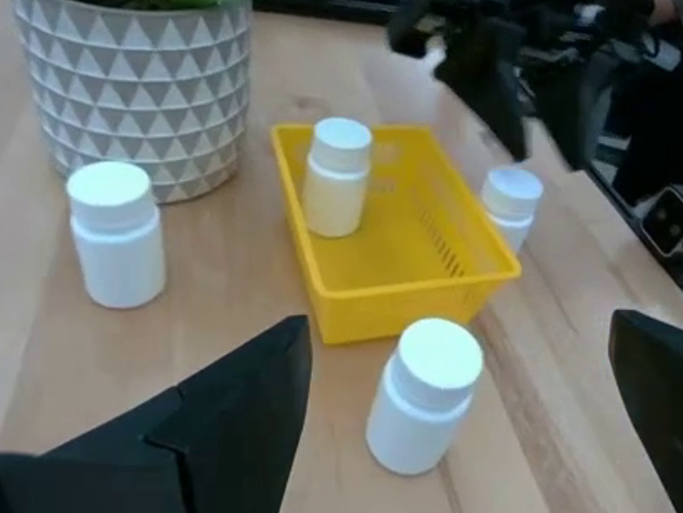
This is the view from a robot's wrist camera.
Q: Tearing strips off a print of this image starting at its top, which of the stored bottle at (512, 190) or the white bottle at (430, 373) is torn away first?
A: the stored bottle
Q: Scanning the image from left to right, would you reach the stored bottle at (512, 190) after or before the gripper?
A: after
